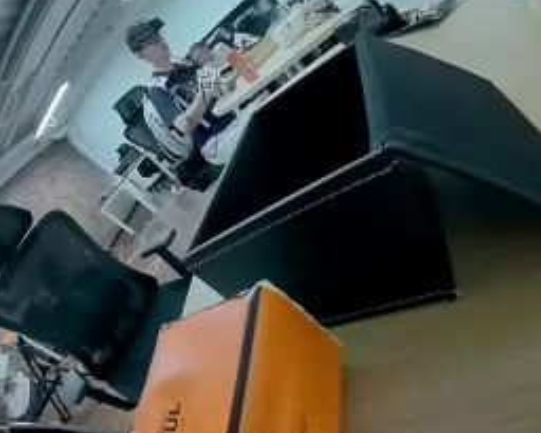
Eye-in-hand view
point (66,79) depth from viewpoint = 14.3 feet
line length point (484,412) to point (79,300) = 4.3 feet
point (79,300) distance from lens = 3.6 feet
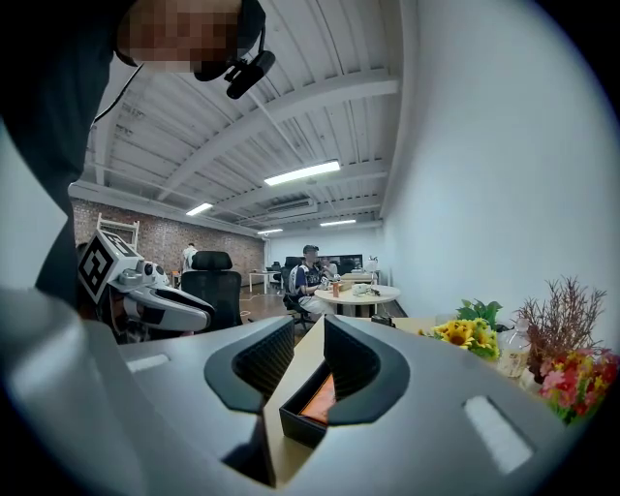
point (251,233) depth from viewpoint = 17.0 feet
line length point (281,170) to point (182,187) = 8.2 feet
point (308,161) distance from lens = 8.3 feet
